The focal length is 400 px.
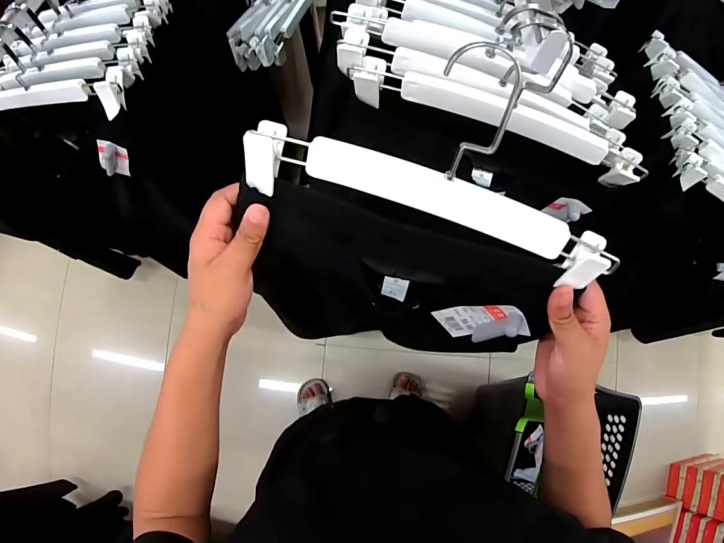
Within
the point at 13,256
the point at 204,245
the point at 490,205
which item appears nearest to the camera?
the point at 490,205

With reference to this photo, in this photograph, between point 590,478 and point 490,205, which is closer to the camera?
point 490,205

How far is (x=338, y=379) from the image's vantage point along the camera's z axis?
1343mm

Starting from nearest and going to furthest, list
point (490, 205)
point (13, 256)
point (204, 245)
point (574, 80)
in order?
point (490, 205), point (204, 245), point (574, 80), point (13, 256)

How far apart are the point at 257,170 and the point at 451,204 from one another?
14.9 centimetres

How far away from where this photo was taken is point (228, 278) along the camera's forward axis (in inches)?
11.78

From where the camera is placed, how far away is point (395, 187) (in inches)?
10.91

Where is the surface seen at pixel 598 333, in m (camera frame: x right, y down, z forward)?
(0.204, 0.052, 0.295)

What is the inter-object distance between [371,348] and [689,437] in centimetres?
182.5

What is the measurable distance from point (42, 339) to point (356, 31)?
173.2cm

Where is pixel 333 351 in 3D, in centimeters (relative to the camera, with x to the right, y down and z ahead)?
(-9.9, 27.9, 136.5)

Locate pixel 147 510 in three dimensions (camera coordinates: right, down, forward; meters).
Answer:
(-0.198, 0.218, 0.277)

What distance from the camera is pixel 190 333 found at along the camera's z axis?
0.303 m

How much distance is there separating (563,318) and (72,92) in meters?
0.548

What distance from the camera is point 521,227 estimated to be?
0.274 meters

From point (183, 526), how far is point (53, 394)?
1.576 m

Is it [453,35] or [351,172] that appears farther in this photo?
[453,35]

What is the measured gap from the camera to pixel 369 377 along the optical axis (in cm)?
133.3

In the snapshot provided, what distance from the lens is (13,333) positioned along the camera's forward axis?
124.4cm

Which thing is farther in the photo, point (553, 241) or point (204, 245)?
point (204, 245)

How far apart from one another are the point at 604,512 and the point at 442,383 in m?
1.007

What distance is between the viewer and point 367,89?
0.351 meters

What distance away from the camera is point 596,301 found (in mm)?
297
